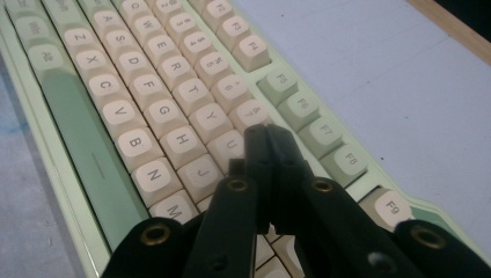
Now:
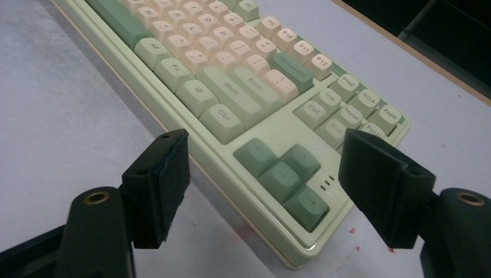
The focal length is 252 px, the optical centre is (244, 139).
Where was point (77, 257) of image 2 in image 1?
on the gripper
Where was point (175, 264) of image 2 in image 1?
out of view
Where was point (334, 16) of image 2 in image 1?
[467, 82]
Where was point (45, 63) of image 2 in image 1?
out of view
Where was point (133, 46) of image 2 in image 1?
out of view
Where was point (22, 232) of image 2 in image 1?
out of view
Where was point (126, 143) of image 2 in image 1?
out of view
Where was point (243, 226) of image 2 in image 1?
out of view
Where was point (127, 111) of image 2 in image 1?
out of view
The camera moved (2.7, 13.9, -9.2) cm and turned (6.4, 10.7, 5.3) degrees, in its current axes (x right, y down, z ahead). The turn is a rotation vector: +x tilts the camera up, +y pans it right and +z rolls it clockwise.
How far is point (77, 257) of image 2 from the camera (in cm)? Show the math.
Match in image 1: it moves with the camera, so can't triangulate
Estimated depth ≈ 5.1 cm
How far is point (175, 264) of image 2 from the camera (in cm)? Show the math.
Match in image 1: out of view, so can't triangulate
Estimated depth ≈ 11.9 cm
